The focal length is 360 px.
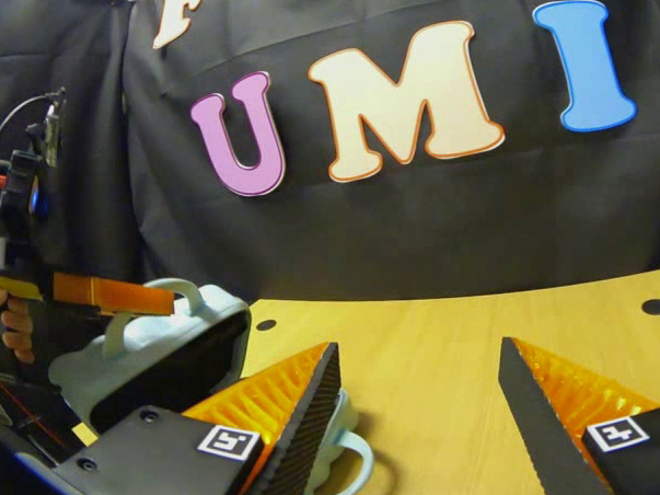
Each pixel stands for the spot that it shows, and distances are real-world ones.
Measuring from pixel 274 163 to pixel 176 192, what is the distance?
0.43 metres

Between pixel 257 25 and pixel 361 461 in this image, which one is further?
pixel 257 25

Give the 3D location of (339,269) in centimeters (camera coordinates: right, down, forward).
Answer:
(2.4, 6.5, 89.6)

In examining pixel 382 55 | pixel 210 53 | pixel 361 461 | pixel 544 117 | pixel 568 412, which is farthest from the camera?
pixel 210 53

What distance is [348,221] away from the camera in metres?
0.83

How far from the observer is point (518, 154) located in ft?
1.97

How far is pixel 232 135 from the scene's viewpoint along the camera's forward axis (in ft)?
2.90

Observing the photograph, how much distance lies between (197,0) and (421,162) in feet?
3.25

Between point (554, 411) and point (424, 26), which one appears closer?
point (554, 411)

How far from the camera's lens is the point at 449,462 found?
1.159ft

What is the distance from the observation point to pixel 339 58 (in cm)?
69.0

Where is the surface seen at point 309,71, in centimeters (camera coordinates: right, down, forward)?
(-7.0, -45.9, 73.5)

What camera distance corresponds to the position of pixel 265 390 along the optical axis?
0.402 feet

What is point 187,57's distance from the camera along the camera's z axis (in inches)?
35.33

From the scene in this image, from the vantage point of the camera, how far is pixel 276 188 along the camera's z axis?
88.1cm

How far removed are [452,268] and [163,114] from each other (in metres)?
1.02

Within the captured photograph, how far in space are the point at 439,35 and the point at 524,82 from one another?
21.5 centimetres

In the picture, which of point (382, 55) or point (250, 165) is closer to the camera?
point (382, 55)

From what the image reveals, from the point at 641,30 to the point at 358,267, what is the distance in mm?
922

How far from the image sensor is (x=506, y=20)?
0.50 metres

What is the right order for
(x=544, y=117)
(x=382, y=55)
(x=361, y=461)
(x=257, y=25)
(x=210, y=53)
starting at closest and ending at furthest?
1. (x=361, y=461)
2. (x=544, y=117)
3. (x=382, y=55)
4. (x=257, y=25)
5. (x=210, y=53)

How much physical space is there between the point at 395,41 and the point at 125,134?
1.00 metres

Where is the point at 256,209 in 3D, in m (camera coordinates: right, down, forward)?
(-0.201, -0.109, 0.935)
